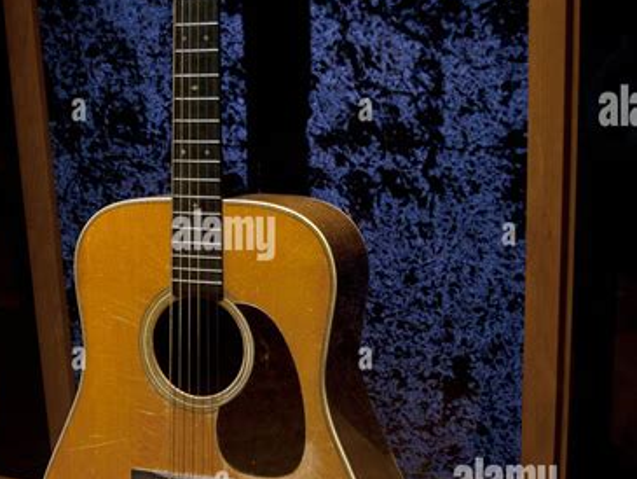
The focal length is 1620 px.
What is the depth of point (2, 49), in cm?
203.5
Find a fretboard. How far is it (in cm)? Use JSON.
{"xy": [196, 69], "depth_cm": 164.1}
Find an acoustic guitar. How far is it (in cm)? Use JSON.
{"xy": [220, 367], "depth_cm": 169.0}
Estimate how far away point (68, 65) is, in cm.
199.7
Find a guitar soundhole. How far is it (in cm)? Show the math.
Location: (198, 347)
Opposite edges: (177, 299), (219, 394)
Apparent span = √((219 - 177)² + (394 - 299)²) = 104 px
Physical span ≈ 10.6 cm
Depth = focal length × physical span / apparent span = 1620 × 10.6 / 104 = 165.1 cm
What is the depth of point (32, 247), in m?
2.065
